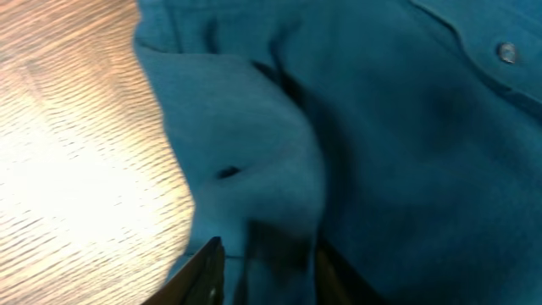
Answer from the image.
What's the approach distance from the fingertips to the blue cloth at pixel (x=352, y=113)? A rough figure will do.
62 millimetres

how much do we translate the arm in the plane perpendicular to the gripper's axis to target the blue cloth
A rough figure will do.
41 millimetres right, 29 millimetres up

